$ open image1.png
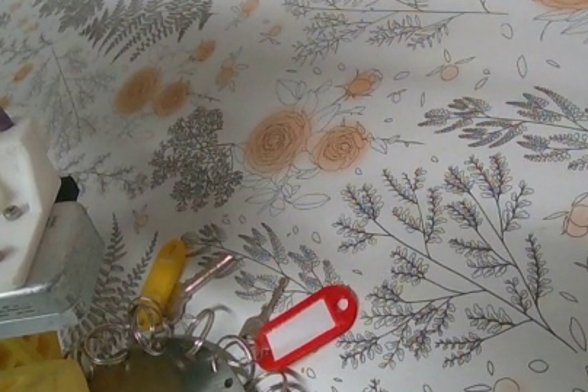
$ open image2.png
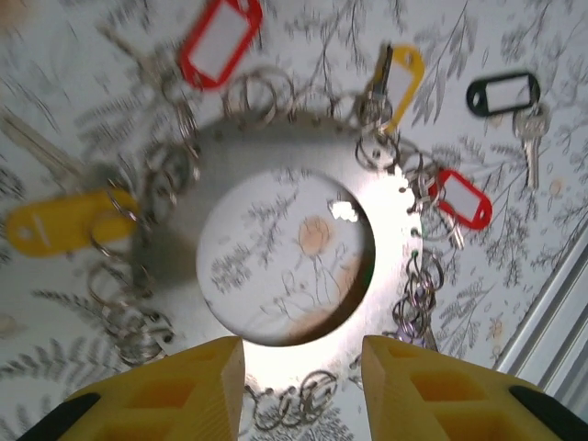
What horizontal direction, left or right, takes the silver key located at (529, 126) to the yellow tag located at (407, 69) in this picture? left
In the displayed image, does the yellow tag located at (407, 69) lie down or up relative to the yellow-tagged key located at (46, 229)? up
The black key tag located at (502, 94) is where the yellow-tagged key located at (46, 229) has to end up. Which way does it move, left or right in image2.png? right
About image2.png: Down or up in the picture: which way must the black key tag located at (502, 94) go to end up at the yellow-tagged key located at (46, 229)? down
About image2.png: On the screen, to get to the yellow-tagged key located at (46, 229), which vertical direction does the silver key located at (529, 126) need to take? down
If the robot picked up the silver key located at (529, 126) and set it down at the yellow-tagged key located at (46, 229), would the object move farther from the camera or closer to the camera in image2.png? closer
